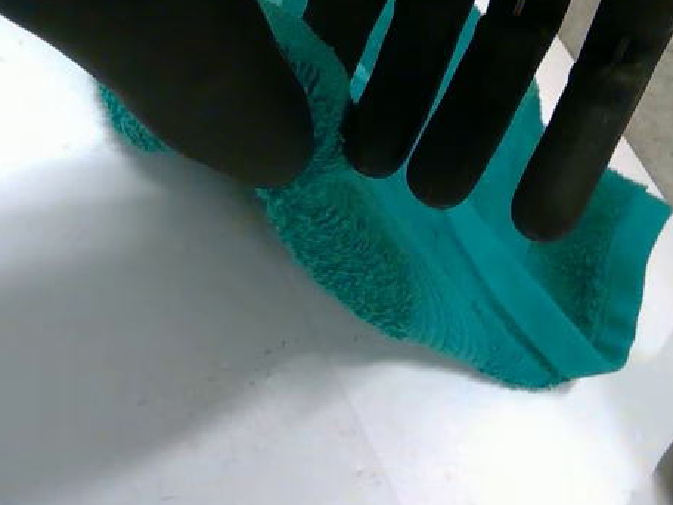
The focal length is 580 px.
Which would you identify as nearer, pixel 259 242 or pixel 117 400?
pixel 117 400

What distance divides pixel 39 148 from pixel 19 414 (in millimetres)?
77

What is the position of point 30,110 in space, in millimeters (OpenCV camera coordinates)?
(-93, -44, 179)

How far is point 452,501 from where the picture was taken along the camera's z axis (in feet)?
0.687

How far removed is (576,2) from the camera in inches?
24.61

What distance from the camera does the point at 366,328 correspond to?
8.77 inches

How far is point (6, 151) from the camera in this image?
0.552 feet

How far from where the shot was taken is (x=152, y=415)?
16.0cm

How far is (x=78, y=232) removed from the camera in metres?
0.171

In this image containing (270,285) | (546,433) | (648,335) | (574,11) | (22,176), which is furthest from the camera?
(574,11)

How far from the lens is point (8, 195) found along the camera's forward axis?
0.163m

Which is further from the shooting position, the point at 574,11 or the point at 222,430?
the point at 574,11

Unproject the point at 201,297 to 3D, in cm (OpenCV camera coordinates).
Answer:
(-4.2, 1.4, 18.5)

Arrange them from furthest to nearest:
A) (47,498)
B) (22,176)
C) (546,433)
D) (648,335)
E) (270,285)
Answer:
(648,335) > (546,433) > (270,285) > (22,176) > (47,498)

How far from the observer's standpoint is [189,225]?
19.4 cm

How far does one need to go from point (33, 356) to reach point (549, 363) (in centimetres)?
21.3

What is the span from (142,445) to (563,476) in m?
0.186

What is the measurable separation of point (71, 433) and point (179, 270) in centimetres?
5.6

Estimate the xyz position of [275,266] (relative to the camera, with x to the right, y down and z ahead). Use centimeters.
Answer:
(-2.1, 0.5, 20.8)

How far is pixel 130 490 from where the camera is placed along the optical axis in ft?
0.488

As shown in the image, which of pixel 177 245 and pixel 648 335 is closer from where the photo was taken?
pixel 177 245

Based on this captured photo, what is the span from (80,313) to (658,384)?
34.4cm

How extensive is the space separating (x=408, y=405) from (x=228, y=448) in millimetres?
75
